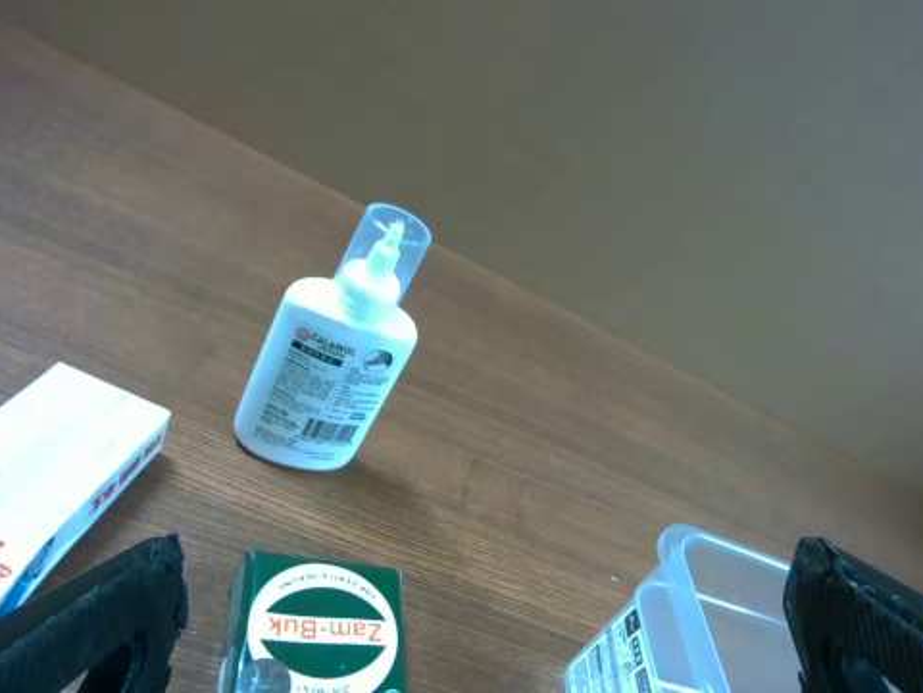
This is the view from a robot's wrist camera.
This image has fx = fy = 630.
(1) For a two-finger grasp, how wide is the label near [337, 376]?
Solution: 50 mm
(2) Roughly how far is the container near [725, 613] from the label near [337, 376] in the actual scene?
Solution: 197 mm
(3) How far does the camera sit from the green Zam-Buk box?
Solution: 235 mm
